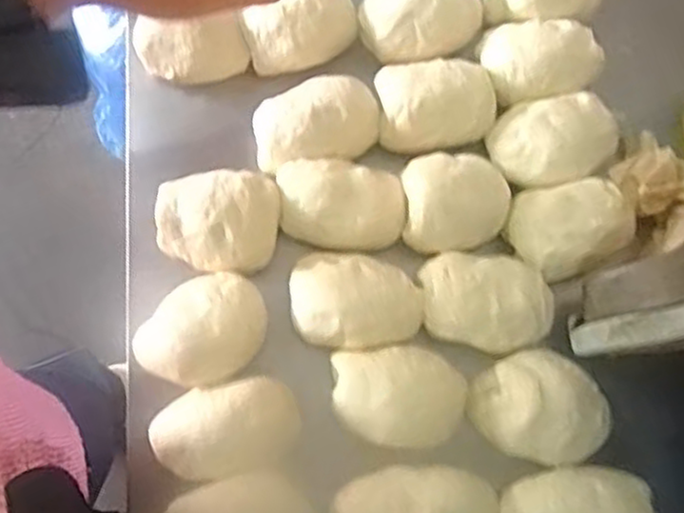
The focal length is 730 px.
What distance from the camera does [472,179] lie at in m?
0.457

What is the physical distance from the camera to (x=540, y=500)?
422mm

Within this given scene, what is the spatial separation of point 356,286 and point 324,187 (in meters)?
0.064

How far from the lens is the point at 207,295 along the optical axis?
1.414 ft

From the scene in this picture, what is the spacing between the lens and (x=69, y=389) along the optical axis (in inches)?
33.07

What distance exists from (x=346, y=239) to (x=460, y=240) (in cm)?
7.1

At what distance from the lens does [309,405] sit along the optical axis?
0.447 metres

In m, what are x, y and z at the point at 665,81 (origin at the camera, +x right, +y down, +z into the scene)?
(0.225, -0.123, 0.535)

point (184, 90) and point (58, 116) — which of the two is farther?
point (58, 116)

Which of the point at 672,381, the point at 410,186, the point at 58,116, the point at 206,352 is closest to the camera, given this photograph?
the point at 206,352

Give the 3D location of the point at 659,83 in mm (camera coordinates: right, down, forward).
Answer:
(221, -121, 535)

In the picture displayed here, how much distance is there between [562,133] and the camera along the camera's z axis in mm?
469

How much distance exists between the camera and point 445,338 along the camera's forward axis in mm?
446

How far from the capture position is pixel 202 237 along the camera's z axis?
43.9 cm

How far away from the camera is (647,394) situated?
2.065ft

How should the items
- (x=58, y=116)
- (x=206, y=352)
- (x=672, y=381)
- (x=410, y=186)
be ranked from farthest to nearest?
(x=58, y=116) > (x=672, y=381) > (x=410, y=186) > (x=206, y=352)

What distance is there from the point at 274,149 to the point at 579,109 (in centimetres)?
19.6

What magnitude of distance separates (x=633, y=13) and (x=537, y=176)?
0.524 feet

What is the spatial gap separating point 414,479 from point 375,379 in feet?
0.196

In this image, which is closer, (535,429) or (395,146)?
(535,429)

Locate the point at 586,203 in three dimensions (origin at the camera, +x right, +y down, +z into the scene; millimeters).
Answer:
(148, -32, 460)

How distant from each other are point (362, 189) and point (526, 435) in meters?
0.170

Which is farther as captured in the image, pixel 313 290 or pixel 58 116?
pixel 58 116
